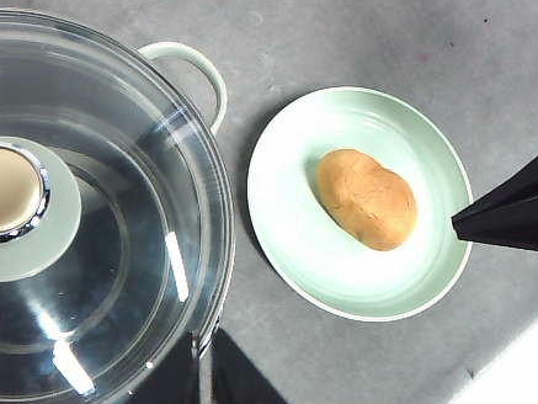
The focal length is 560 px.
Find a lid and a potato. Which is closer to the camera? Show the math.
Lid: pixel (17, 218), depth ≈ 24.2 cm
Potato: pixel (365, 196), depth ≈ 45.4 cm
Comparison: 24.2 < 45.4
Answer: lid
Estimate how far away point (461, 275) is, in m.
0.50
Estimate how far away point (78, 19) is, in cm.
48.7
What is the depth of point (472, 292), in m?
0.50
